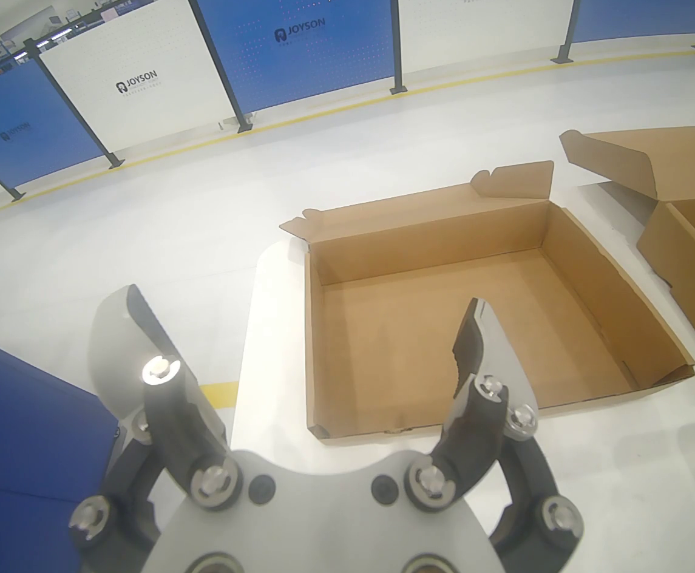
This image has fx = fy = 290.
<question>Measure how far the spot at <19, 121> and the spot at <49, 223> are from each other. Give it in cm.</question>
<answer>approximately 124.1 centimetres</answer>
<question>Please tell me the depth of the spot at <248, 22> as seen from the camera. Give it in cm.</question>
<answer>approximately 228.9 centimetres</answer>
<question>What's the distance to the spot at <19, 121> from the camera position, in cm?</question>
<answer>approximately 254.0 centimetres</answer>
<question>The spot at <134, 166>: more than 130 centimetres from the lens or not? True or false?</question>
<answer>true</answer>
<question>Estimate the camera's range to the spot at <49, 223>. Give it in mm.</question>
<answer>approximately 2493 millimetres</answer>
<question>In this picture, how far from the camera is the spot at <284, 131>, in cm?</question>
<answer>approximately 275.7 centimetres</answer>
